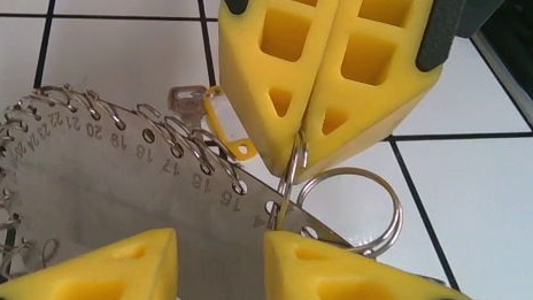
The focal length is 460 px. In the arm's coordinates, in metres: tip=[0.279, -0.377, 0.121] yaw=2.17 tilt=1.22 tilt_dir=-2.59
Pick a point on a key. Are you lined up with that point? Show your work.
Key: pixel (186, 99)
Going straight down, the gripper lands: below the picture
Gap right in the picture ≈ -0.007 m
Gap up in the picture ≈ 0.134 m
Picture right, in the arm's axes = (cos(yaw), sin(yaw)) = (cos(2.17), sin(2.17)) = (-0.564, 0.826)
Picture up, in the arm's axes = (-sin(yaw), cos(yaw)) = (-0.826, -0.564)
Move = gap right · picture right + gap up · picture up = -0.007 · (-0.564, 0.826) + 0.134 · (-0.826, -0.564) = (-0.107, -0.081) m
Target = tip + move = (0.279, -0.377) + (-0.107, -0.081) = (0.172, -0.458) m
Distance to move = √((-0.107)² + (-0.081)²) = 0.134 m
Lined up (within 0.02 m)? 0.134 ≥ 0.02, so no
